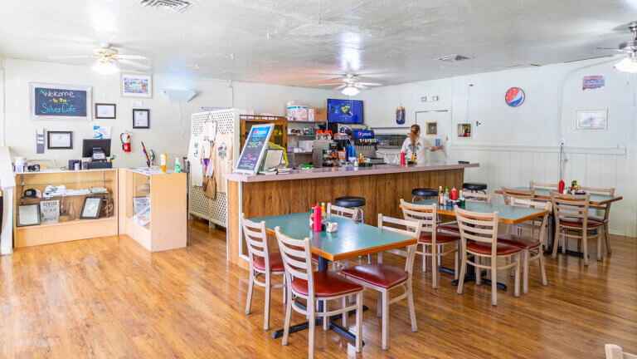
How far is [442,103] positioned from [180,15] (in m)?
6.10

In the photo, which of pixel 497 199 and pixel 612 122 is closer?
pixel 612 122

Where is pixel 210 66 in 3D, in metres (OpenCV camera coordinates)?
(-1.95, -2.03, 7.37)

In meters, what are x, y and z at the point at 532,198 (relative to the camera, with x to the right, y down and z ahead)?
(2.88, 0.25, 5.50)

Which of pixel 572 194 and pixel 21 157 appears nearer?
pixel 572 194

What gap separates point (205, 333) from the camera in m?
3.22

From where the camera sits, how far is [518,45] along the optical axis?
18.8 ft

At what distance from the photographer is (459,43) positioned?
5629 mm

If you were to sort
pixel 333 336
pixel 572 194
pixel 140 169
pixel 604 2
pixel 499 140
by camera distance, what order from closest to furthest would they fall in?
pixel 333 336 → pixel 604 2 → pixel 572 194 → pixel 140 169 → pixel 499 140

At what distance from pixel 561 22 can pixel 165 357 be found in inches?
204

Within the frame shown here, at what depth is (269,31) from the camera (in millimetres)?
4949

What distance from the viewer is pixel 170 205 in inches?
225

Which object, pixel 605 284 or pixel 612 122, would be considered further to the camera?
pixel 612 122

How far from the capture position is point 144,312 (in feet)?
11.9

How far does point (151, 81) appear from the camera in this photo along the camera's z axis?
26.5ft

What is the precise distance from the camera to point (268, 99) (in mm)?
9633

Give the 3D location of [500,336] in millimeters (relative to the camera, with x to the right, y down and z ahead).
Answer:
(1405, 1207, 3154)

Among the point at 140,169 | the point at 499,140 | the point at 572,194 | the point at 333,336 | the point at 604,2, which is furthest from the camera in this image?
the point at 499,140

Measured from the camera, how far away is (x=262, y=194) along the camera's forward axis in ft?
15.7

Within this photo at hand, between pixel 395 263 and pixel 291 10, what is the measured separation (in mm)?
3136

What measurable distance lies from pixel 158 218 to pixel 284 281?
2.71 m

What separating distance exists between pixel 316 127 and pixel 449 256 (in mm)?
5771

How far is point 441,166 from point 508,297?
9.17ft
